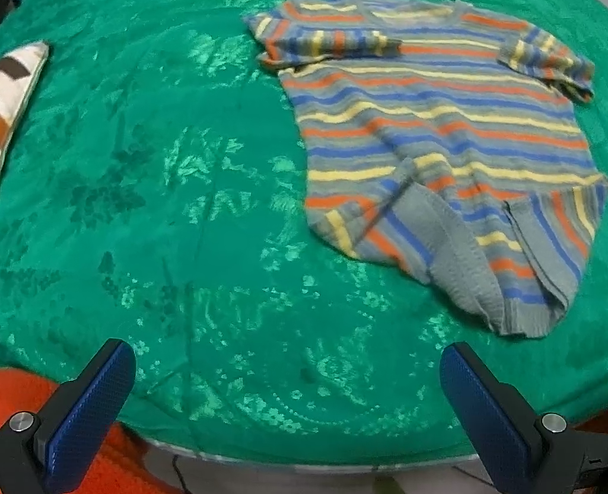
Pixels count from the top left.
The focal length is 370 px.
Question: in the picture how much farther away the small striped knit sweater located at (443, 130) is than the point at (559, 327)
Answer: Roughly 9.2 cm.

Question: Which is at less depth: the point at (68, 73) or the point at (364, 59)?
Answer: The nearer one is the point at (364, 59).

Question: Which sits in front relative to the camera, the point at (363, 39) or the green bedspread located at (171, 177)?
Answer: Pretty sure it's the green bedspread located at (171, 177).

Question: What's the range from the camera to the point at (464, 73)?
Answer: 38.8 cm from the camera.

